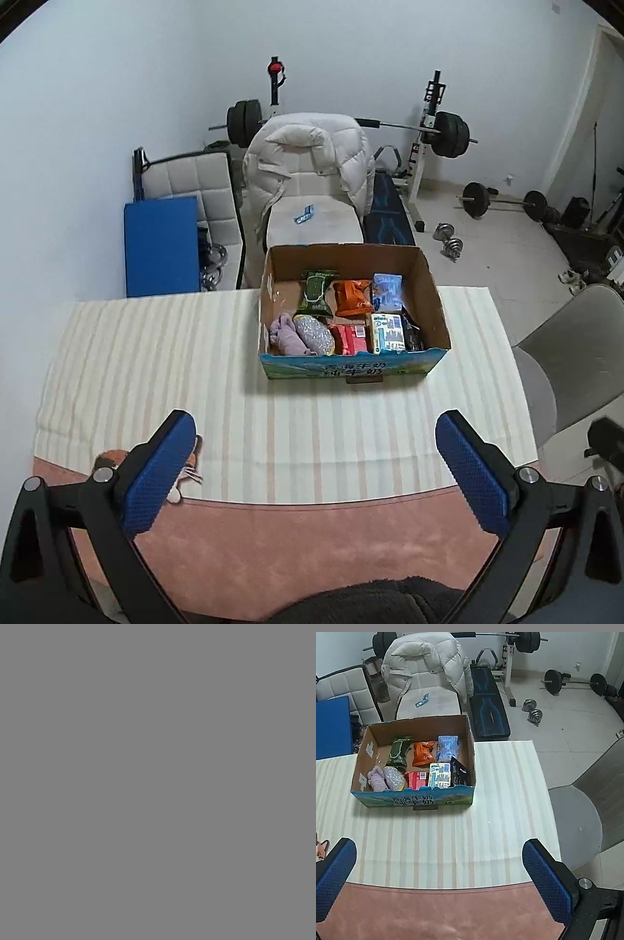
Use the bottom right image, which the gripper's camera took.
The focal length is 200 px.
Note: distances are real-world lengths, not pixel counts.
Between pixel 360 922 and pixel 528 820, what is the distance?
21.38 inches

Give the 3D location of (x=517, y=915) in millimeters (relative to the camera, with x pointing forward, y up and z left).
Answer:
(420, -322, -131)

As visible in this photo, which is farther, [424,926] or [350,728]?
[350,728]

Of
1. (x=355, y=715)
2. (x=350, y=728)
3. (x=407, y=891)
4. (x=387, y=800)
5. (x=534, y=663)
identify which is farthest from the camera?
(x=534, y=663)

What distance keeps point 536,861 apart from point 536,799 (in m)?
0.507

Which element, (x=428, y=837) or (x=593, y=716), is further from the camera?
(x=593, y=716)

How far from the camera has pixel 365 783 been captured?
0.542 m

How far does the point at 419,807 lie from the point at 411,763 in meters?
0.153

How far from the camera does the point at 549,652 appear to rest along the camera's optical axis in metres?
1.774

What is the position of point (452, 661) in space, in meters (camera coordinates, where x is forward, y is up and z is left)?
(1.113, 0.796, 0.085)

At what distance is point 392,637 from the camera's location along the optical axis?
125.1 cm

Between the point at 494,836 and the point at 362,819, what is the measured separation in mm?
383

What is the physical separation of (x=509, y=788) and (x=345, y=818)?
1.674 ft

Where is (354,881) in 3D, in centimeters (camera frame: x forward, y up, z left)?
(43.9, -26.8, 30.6)

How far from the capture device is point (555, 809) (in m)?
0.854

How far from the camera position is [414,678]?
1208mm

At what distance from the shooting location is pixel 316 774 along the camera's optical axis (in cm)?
60.0

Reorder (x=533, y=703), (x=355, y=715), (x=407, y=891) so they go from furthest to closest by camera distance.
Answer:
(x=533, y=703) → (x=355, y=715) → (x=407, y=891)

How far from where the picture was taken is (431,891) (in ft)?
1.464

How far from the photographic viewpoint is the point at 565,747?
1.571 meters

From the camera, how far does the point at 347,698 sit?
903 millimetres

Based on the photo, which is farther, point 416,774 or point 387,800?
point 416,774

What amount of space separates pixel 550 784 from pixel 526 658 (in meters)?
1.472
